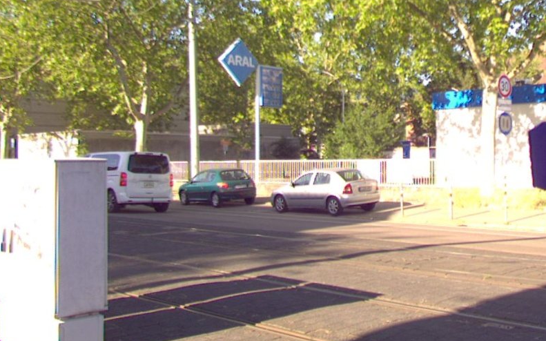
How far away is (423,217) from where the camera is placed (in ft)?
63.9

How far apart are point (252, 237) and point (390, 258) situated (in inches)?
171

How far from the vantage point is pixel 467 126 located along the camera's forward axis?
26.9 metres

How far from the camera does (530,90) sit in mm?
24510

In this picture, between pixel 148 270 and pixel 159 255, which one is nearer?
pixel 148 270

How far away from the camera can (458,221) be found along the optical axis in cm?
1804

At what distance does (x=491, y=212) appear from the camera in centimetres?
1943

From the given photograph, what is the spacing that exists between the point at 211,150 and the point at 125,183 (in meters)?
32.8

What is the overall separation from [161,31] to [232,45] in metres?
3.34

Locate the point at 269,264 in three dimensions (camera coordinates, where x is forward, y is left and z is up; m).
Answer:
(9.54, 0.02, -1.24)

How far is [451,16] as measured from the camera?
2307 cm

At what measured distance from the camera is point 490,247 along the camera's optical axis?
11.1 metres

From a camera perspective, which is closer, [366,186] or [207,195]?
[366,186]

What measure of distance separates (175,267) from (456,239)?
5587 mm

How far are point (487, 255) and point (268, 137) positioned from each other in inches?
1927

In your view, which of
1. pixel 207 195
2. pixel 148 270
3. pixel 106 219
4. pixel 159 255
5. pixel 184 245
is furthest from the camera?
pixel 207 195

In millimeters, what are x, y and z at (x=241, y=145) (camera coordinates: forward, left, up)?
(54120, 2166, 1855)

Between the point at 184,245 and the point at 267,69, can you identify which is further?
the point at 267,69

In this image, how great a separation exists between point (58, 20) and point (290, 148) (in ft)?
85.4

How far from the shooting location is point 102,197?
5.17 meters

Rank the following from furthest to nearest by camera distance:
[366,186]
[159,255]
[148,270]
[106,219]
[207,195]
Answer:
[207,195], [366,186], [159,255], [148,270], [106,219]

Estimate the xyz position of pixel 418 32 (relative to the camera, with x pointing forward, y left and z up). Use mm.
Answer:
(24068, -5214, 4813)

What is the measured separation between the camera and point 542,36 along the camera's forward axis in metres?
18.8
